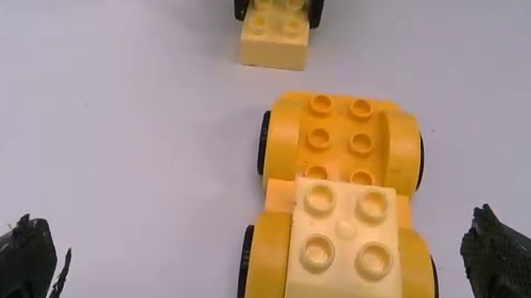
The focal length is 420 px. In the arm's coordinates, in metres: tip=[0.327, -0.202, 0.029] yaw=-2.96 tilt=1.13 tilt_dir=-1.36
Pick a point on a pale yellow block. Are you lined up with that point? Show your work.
Pale yellow block: pixel (343, 267)
Spot straight below the gripper: (262, 284)
Gap right in the picture ≈ 0.024 m
Gap up in the picture ≈ 0.003 m
Picture right, in the arm's axes = (cos(yaw), sin(yaw)) = (cos(-2.96), sin(-2.96)) = (-0.984, -0.181)
Picture up, in the arm's axes = (-sin(yaw), cos(yaw)) = (0.181, -0.984)
Move = gap right × picture right + gap up × picture up = 0.024 × (-0.984, -0.181) + 0.003 × (0.181, -0.984) = (-0.023, -0.007) m
Goal = tip + move = (0.327, -0.202) + (-0.023, -0.007) = (0.304, -0.209) m
Distance to move = √((-0.023)² + (-0.007)²) = 0.024 m
Lined up (within 0.02 m)? 0.024 ≥ 0.02, so no
